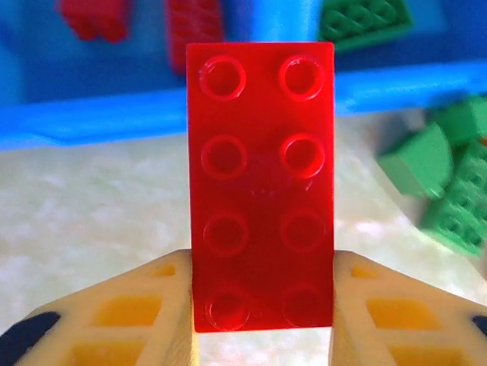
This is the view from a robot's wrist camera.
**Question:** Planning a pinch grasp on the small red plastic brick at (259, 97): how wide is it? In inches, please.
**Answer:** 1.2 inches.

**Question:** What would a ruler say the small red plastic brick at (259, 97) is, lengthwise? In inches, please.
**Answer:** 2.4 inches.

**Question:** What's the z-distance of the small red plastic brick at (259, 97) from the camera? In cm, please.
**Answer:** 8.1 centimetres.

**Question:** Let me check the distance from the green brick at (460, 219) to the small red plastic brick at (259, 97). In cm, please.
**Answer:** 19.9 centimetres.

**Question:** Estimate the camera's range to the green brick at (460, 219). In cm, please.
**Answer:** 22.9 centimetres.

